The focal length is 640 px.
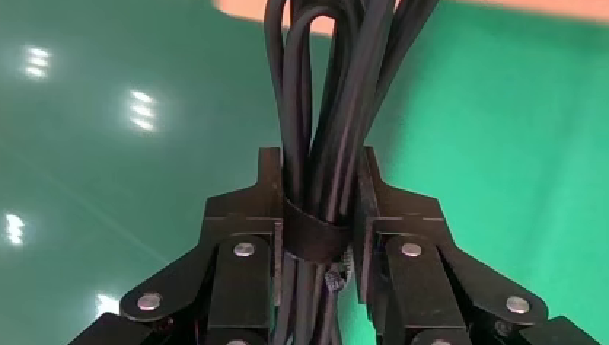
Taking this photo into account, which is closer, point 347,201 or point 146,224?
point 347,201

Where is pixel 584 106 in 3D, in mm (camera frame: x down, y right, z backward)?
(-37, 159, -363)

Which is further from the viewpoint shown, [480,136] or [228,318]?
[480,136]

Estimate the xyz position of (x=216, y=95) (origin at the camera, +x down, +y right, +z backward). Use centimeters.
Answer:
(-6.8, -7.7, -55.2)

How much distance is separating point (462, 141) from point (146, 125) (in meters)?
0.334

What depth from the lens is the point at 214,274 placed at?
11.5 cm

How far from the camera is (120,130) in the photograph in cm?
64.8

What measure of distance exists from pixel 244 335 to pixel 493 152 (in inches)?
12.95

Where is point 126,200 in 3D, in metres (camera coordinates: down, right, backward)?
(0.029, -0.186, -0.655)

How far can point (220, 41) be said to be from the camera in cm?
54.2

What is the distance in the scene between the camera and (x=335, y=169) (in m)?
0.147

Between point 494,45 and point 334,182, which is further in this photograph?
point 494,45

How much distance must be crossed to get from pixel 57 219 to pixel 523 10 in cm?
58.7

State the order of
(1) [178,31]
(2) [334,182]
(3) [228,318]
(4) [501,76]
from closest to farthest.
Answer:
(3) [228,318] < (2) [334,182] < (4) [501,76] < (1) [178,31]

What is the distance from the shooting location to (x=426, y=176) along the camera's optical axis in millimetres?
429

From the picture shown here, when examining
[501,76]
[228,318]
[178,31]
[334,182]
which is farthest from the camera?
[178,31]

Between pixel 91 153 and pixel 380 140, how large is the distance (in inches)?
14.84

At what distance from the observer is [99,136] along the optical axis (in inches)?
26.63

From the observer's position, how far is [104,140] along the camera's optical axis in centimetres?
67.2

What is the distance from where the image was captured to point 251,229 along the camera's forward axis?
5.19 inches

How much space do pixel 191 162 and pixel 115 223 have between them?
0.478 feet

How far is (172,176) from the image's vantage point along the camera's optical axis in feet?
1.973

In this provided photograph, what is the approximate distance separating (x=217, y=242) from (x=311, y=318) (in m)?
0.044
